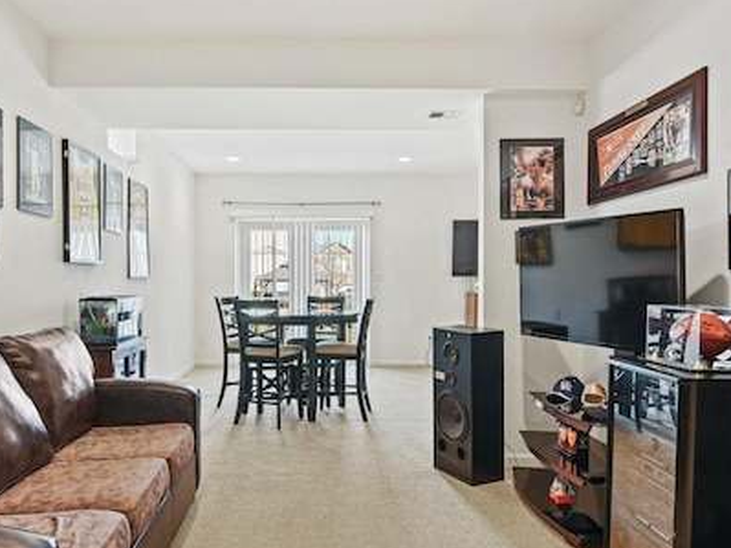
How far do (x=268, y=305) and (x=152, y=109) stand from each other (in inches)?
69.0

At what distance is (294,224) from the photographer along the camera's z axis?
7509mm

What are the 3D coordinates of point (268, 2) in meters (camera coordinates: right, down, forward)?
(-0.51, -1.40, 2.96)

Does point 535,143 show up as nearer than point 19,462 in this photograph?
No

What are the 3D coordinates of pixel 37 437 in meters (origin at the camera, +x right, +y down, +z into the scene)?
(-1.29, 0.64, 2.09)

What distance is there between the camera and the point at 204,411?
4.83m

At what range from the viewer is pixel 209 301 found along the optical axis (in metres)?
7.41

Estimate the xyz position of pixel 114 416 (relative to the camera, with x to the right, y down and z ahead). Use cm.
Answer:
(-128, 73, 276)

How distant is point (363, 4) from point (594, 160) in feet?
5.37

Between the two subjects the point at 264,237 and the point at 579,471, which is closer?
the point at 579,471

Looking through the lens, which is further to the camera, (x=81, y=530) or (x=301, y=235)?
(x=301, y=235)

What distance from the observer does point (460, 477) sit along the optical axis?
335 cm

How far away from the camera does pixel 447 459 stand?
3461 mm

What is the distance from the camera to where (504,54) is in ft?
11.6

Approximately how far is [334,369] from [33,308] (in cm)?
326

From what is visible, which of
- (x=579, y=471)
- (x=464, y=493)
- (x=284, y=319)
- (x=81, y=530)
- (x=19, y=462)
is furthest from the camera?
(x=284, y=319)

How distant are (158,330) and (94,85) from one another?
282 cm

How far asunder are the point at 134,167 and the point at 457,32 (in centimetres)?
296

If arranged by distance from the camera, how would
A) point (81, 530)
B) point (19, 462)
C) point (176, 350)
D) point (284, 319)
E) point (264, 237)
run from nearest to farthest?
1. point (81, 530)
2. point (19, 462)
3. point (284, 319)
4. point (176, 350)
5. point (264, 237)

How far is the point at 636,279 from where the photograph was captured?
8.36 ft

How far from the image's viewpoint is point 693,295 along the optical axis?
263 centimetres

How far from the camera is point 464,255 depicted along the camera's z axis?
25.1ft

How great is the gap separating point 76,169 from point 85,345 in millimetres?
1189
